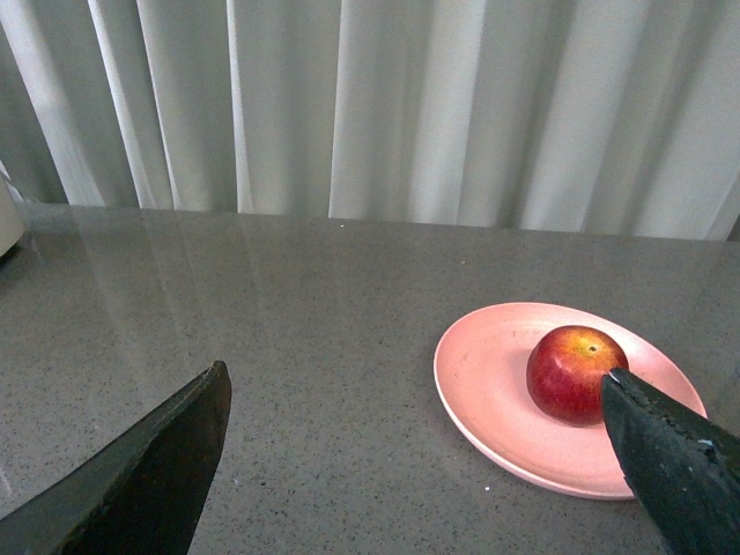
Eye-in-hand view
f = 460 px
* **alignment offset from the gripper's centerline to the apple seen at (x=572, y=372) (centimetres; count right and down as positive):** 15.0, 16.9
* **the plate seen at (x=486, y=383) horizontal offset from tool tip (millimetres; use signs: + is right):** 99
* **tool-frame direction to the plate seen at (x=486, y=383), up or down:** down
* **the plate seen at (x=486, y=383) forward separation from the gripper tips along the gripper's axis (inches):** 9.6
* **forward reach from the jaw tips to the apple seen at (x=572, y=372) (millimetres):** 197
